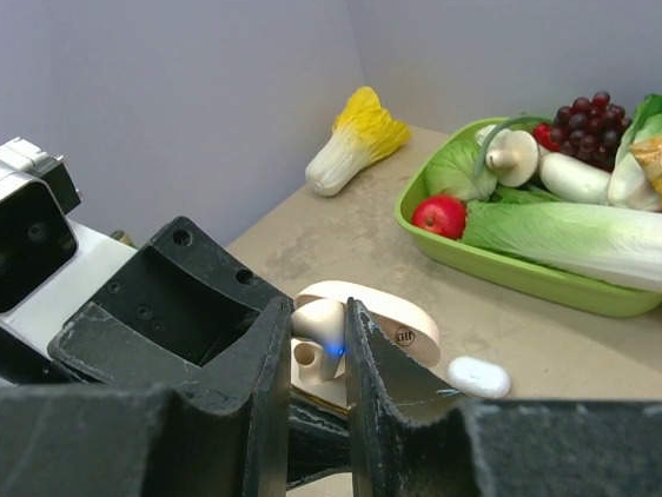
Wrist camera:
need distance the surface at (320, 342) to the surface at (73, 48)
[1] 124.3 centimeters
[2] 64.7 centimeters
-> 2
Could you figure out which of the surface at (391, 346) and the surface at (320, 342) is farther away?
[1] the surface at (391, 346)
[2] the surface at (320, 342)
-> 2
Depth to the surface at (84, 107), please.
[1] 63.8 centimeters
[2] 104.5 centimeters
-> 1
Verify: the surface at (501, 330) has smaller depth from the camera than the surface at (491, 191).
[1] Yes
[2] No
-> 1
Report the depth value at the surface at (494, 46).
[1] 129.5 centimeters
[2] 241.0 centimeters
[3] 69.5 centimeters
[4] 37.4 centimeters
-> 3
